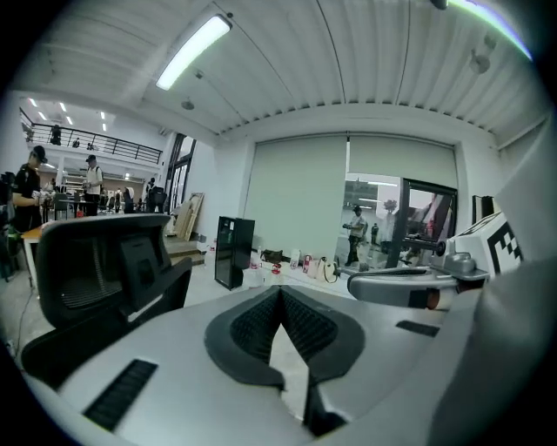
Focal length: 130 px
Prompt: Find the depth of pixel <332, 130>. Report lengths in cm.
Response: It's 181.2cm away.

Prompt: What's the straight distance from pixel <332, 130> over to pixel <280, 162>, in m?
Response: They're about 1.065m apart.

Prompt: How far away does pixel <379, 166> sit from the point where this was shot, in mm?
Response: 1587mm from the camera.

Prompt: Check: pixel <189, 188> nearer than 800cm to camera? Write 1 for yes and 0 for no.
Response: 1

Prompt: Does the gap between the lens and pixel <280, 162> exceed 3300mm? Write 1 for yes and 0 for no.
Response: 0

